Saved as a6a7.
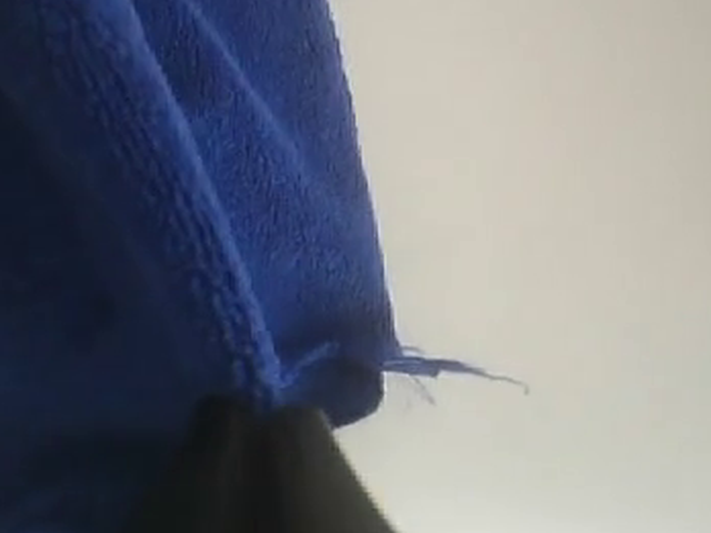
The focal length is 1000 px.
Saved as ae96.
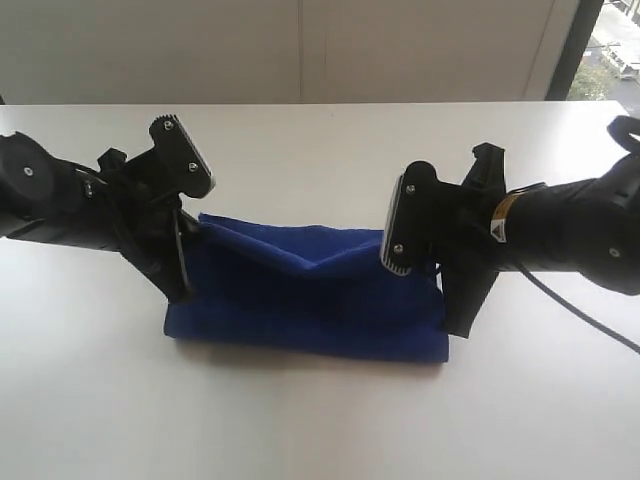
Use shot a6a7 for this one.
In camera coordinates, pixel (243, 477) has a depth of 98mm.
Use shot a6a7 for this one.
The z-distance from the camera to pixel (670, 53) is 380mm.
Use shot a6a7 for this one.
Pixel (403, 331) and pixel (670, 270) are 131mm apart.
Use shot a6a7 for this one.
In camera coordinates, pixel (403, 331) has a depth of 281mm.
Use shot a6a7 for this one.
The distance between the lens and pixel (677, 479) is 359mm.
